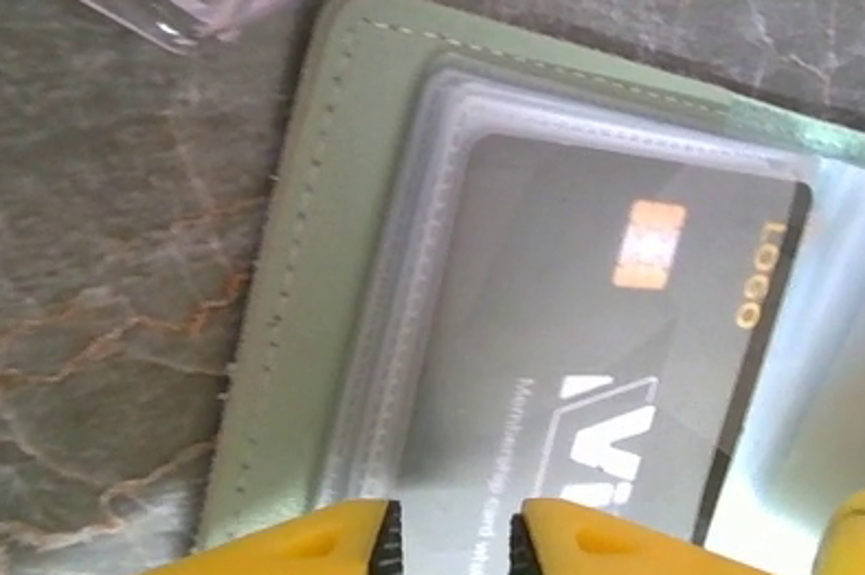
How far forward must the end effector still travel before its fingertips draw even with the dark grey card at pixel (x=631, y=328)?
2.5 cm
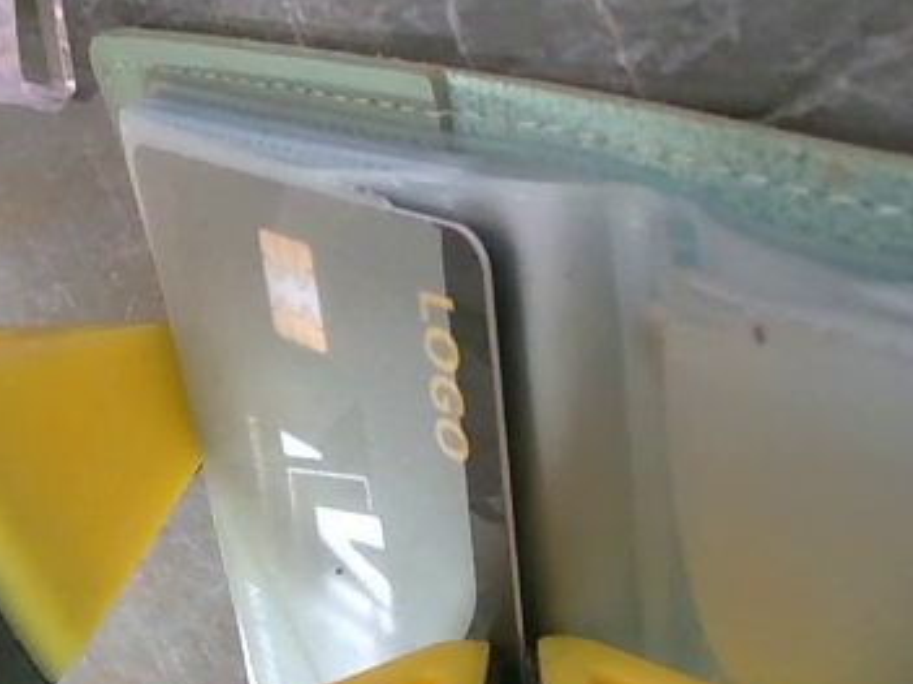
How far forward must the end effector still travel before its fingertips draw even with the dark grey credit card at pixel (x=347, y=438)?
1.4 cm
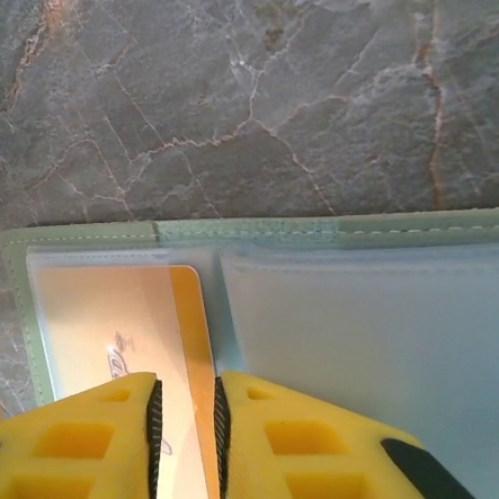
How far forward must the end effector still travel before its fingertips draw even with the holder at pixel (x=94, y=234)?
4.0 cm
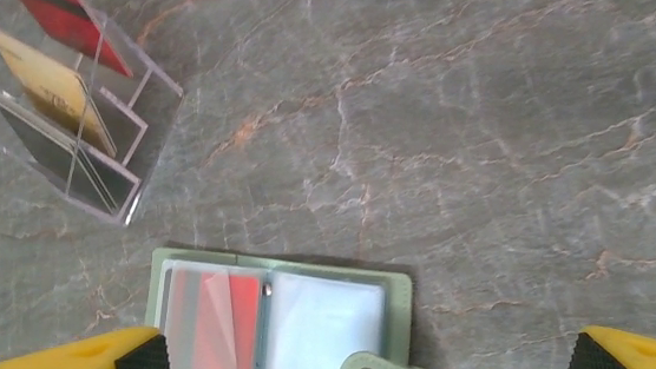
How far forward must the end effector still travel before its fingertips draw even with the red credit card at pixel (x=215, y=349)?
10.7 cm
